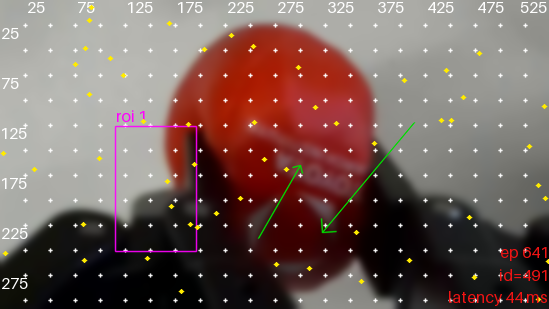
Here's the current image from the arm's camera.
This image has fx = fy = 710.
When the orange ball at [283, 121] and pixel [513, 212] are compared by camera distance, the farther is pixel [513, 212].
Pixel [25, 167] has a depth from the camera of 274 mm.
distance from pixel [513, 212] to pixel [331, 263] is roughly 195 mm
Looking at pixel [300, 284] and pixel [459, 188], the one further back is pixel [459, 188].
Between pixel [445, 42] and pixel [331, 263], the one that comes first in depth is pixel [331, 263].
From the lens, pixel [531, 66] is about 294 mm away.
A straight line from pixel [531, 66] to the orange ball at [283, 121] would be 181 mm long.
